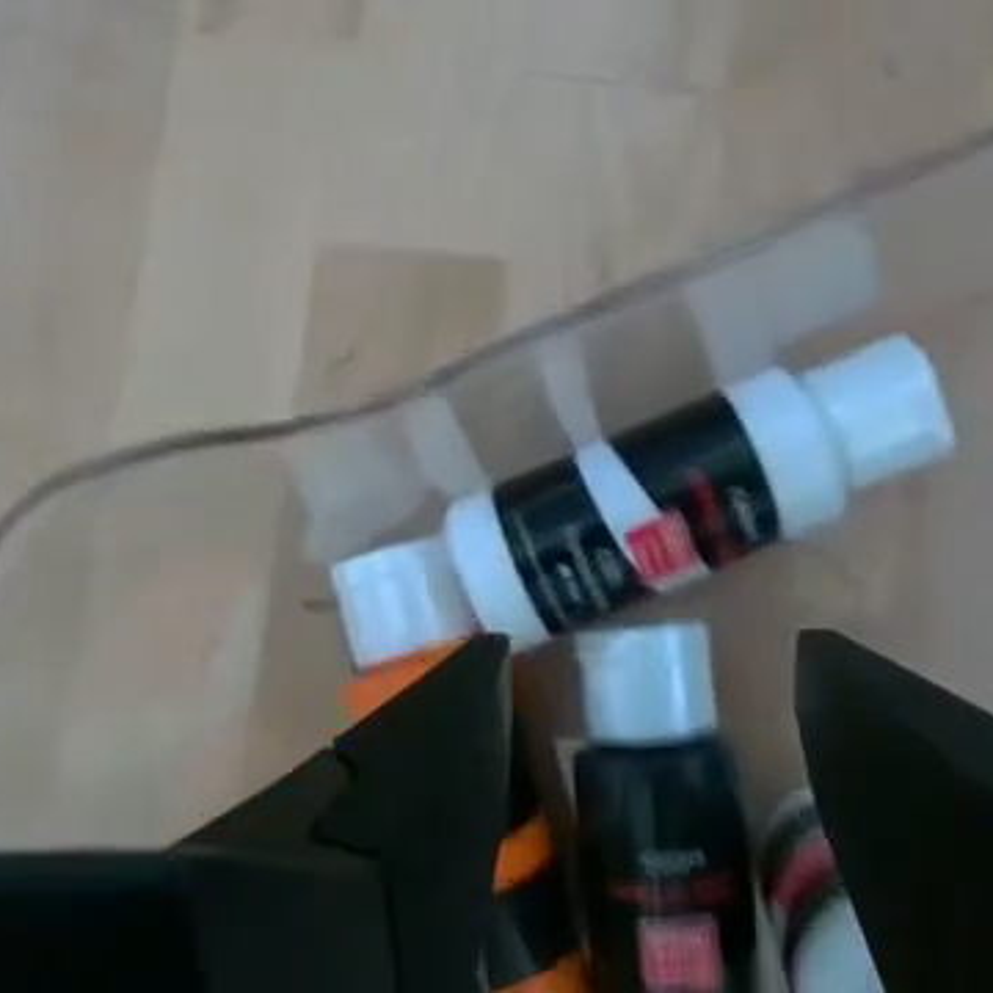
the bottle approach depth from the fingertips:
0.038 meters
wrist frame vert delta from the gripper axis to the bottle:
0.042 meters down
